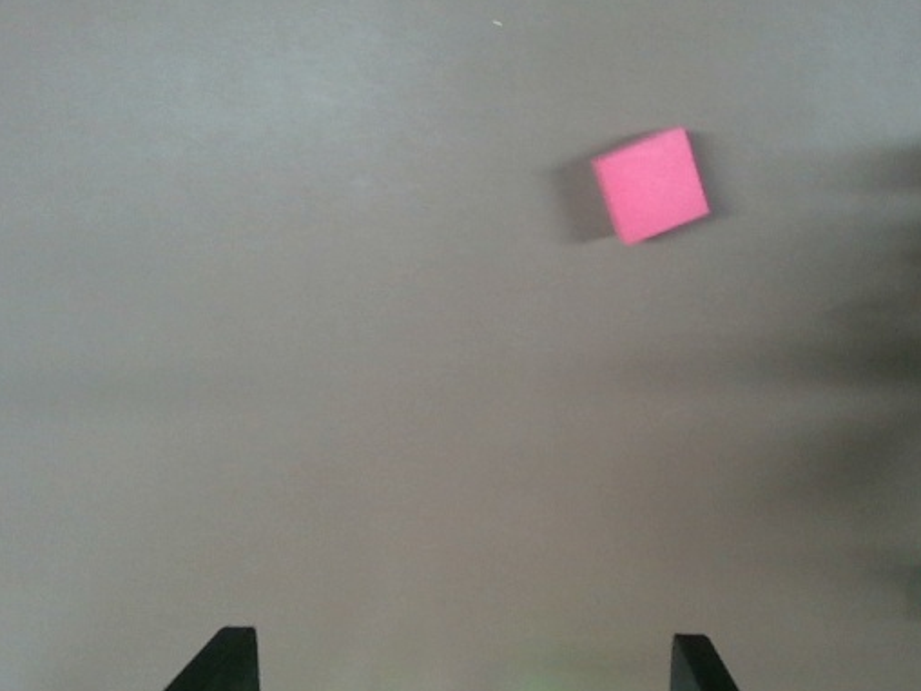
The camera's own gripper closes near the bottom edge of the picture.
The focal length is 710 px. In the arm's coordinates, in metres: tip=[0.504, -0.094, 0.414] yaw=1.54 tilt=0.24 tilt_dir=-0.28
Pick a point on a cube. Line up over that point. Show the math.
Cube: at (649, 182)
Spot straight below the gripper: (526, 319)
Offset right in the image ≈ 0.086 m
Offset up in the image ≈ 0.104 m
Image right, in the arm's axes = (cos(yaw), sin(yaw)) = (cos(1.54), sin(1.54)) = (0.031, 1.000)
Image up, in the arm's axes = (-sin(yaw), cos(yaw)) = (-1.000, 0.031)
Move = offset right · image right + offset up · image up = 0.086 · (0.031, 1.000) + 0.104 · (-1.000, 0.031) = (-0.101, 0.089) m
Target = tip + move = (0.504, -0.094) + (-0.101, 0.089) = (0.403, -0.005) m
Distance to move = √((-0.101)² + 0.089²) = 0.135 m
Lined up before moving (within 0.02 m)? 0.135 ≥ 0.02, so no
